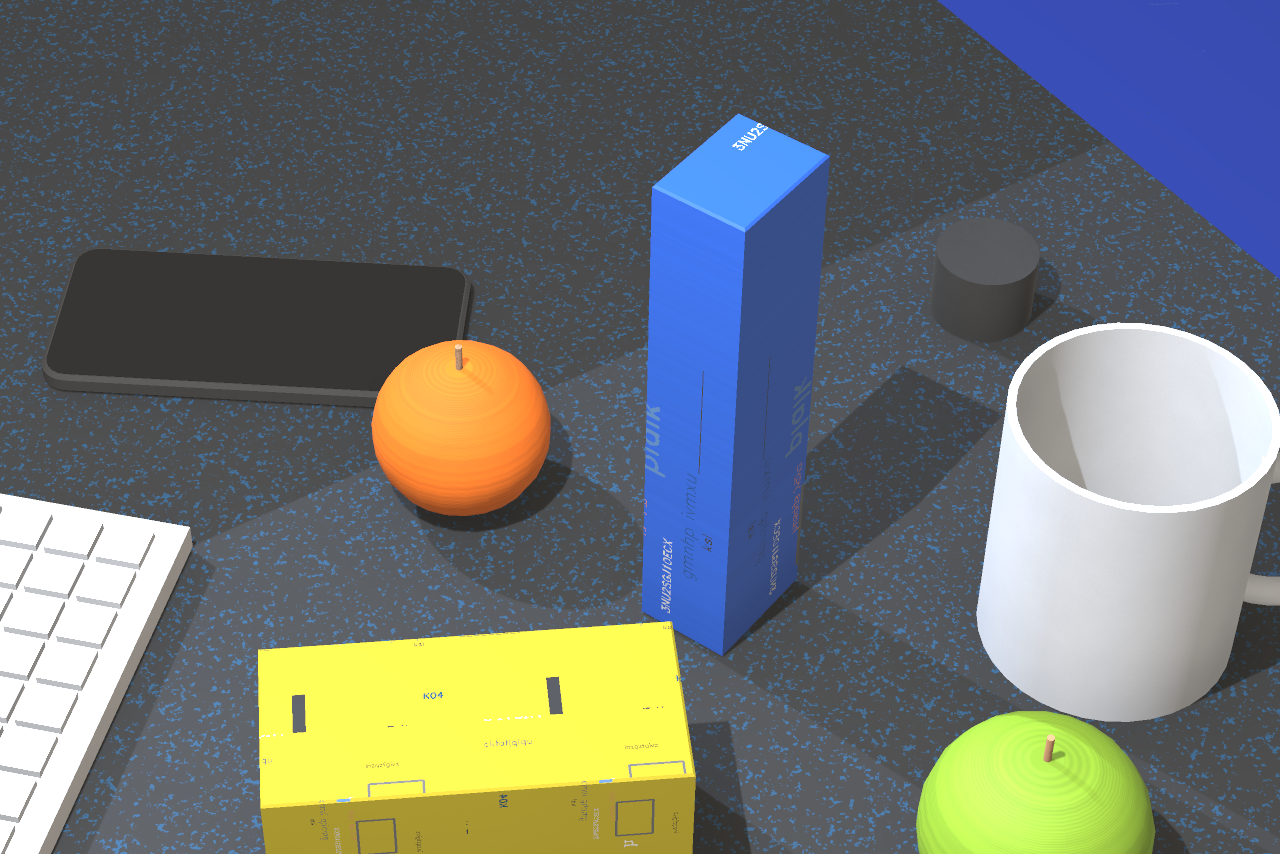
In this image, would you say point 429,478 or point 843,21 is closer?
point 429,478

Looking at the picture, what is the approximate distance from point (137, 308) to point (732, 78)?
283mm

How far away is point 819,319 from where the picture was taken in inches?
44.55

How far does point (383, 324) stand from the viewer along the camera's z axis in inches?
43.83

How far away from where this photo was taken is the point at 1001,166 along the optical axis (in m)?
1.201

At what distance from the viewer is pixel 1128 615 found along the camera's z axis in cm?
95.0

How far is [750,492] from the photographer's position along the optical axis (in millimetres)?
962

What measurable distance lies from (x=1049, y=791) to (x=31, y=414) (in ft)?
1.390

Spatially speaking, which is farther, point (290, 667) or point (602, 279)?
point (602, 279)

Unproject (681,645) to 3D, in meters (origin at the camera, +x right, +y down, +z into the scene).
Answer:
(0.014, 0.076, 1.009)

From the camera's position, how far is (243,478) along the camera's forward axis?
1.064 meters

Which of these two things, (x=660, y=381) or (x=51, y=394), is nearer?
(x=660, y=381)

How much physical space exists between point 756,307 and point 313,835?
0.211m

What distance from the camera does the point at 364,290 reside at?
3.698 feet

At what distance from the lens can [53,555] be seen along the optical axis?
101.2 cm

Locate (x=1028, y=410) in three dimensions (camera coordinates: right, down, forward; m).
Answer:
(0.131, -0.006, 0.983)

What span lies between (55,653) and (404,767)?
16.5cm
